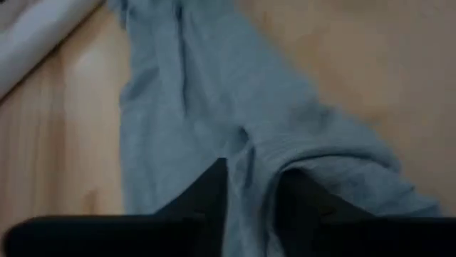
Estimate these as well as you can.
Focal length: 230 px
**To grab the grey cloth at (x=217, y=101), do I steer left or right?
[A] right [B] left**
[B]

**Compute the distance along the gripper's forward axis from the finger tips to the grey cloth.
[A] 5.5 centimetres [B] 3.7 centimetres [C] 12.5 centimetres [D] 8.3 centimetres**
[C]

